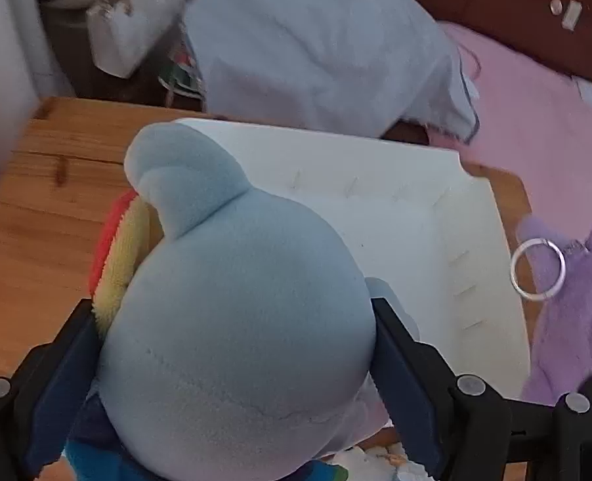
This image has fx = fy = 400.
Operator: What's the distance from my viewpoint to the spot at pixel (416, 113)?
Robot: Estimated at 72.6 centimeters.
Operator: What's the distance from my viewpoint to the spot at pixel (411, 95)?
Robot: Estimated at 67.5 centimeters.
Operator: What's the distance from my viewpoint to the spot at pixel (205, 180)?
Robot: Estimated at 9.4 centimeters.
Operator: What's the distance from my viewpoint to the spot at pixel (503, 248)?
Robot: Estimated at 34.3 centimeters.
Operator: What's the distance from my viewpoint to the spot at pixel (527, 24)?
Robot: Estimated at 84.9 centimeters.
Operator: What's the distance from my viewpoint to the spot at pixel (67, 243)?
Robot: Estimated at 33.1 centimeters.
